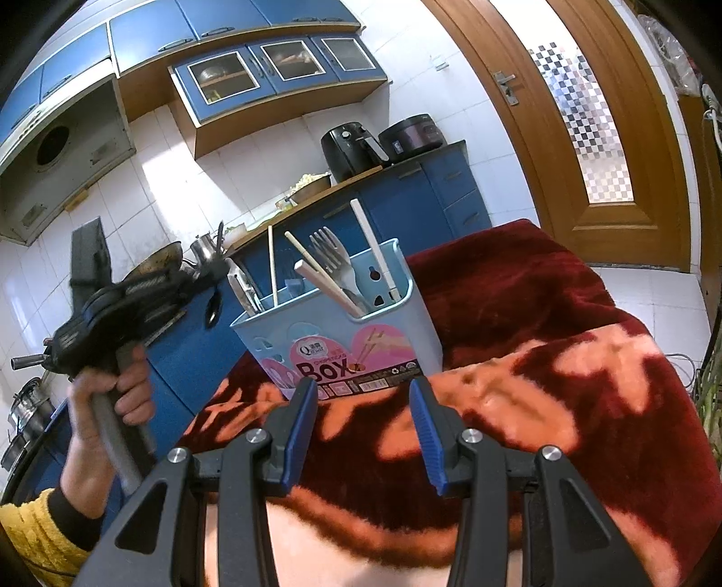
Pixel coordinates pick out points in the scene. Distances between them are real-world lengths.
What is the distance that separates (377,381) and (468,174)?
54.75 inches

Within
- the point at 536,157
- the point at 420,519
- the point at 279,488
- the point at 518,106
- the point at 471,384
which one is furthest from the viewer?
the point at 536,157

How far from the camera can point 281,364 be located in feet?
0.873

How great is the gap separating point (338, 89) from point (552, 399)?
5.054 feet

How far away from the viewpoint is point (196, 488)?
0.197 ft

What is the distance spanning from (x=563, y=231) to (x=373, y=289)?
1351 mm

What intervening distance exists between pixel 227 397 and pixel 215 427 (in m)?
0.090

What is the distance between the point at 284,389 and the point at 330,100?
5.056 ft

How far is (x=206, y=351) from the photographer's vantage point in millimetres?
675

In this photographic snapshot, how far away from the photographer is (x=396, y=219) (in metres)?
1.002

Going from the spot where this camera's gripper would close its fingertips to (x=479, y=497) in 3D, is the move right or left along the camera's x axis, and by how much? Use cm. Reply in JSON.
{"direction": "right", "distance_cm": 2.7}

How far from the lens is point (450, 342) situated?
0.893 ft

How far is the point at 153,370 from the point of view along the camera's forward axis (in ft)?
1.927

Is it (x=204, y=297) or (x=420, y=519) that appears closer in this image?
(x=420, y=519)

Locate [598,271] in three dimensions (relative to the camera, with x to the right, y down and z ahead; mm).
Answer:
(1167, -206, 984)

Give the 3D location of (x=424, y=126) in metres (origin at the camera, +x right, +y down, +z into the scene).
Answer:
(0.312, -0.929, 1.121)

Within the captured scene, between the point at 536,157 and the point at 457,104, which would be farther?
the point at 457,104

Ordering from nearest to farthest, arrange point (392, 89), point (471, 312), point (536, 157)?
1. point (471, 312)
2. point (536, 157)
3. point (392, 89)

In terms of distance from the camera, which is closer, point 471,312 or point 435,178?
point 471,312

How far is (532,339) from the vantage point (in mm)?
218

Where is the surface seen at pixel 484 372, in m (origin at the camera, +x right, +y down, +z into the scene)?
(0.094, 0.045, 0.194)

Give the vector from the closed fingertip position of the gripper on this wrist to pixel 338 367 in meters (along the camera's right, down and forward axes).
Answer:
(-0.022, 0.013, 0.118)

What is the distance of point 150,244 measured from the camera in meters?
0.923

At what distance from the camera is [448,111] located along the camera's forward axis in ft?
3.656

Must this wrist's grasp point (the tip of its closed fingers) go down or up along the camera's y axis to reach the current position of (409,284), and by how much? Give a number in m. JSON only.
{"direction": "up", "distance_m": 0.061}

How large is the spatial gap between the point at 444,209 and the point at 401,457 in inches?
46.81

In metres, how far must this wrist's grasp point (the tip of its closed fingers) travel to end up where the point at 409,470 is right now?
0.078
